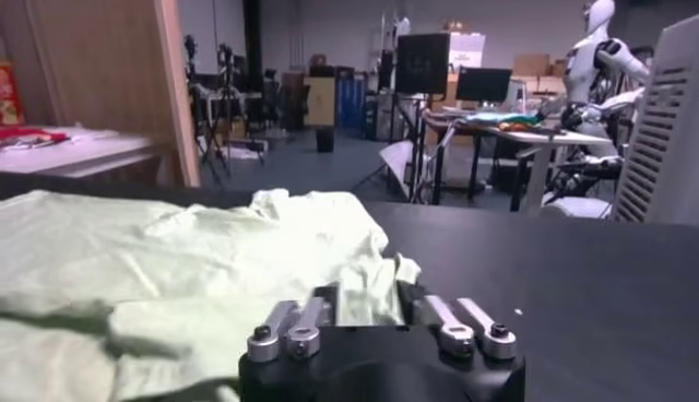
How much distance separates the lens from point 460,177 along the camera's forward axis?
3.712m

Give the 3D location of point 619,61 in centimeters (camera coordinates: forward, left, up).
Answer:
(204.0, -153.9, 82.8)

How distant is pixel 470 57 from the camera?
634.7cm

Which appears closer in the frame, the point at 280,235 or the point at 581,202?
the point at 280,235

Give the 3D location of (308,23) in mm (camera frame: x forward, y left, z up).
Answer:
(7466, 903, 3811)

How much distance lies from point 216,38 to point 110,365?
750.8 centimetres

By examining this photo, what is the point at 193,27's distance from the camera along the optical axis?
6.050 meters

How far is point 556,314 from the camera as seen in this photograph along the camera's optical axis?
0.291 metres

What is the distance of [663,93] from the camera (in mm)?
963

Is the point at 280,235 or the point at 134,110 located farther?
the point at 134,110

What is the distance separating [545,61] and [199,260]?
723.1 centimetres

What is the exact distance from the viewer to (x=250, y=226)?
1.321ft

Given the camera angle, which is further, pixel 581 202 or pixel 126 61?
pixel 581 202

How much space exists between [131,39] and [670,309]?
1660 millimetres

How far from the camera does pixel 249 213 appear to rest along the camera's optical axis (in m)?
0.443

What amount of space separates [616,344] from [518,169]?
201.9 cm

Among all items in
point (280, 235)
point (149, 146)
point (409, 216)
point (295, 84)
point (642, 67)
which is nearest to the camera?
point (280, 235)

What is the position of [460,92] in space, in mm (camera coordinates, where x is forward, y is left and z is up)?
(3809, -1154, 1210)

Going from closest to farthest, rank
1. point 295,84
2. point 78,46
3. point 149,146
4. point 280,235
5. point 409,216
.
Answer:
point 280,235
point 409,216
point 149,146
point 78,46
point 295,84

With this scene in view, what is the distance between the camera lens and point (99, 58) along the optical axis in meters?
1.335

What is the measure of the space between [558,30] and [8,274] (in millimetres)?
8335

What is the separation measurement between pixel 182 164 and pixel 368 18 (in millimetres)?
7284

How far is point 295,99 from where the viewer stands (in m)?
7.531
